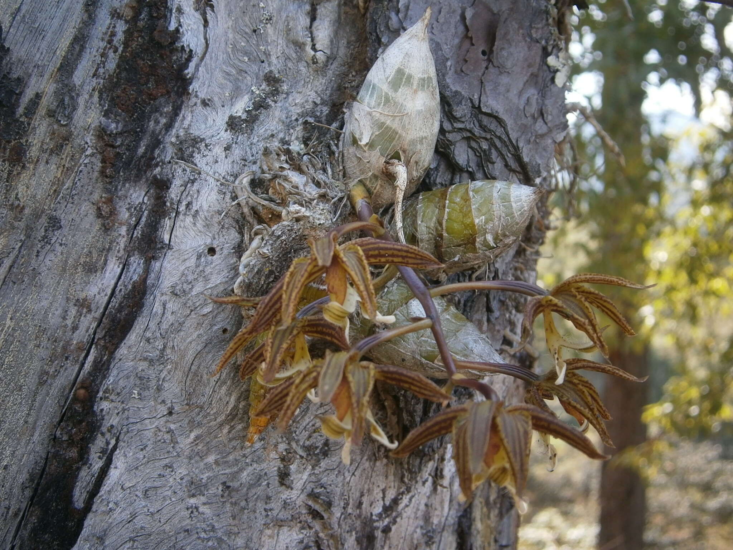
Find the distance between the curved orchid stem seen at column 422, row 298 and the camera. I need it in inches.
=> 10.4 inches, roughly.
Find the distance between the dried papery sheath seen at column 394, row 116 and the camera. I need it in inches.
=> 11.6 inches, roughly.
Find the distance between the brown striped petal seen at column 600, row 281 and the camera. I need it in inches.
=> 11.0 inches, roughly.
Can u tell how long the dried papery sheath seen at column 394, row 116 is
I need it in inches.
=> Roughly 2.7 inches at its longest.
